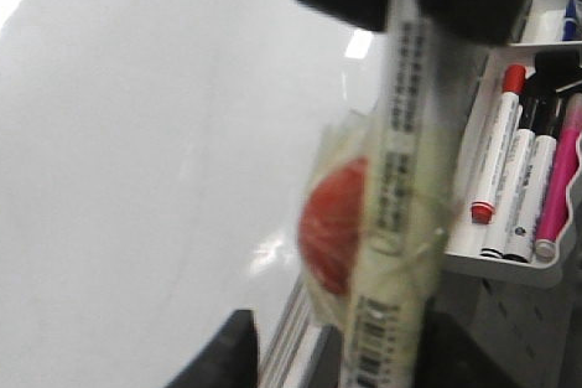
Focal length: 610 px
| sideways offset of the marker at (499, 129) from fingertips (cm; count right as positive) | +12.5 |
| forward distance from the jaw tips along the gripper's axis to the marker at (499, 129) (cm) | 34.2 |
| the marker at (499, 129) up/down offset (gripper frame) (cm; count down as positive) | +5.3 |
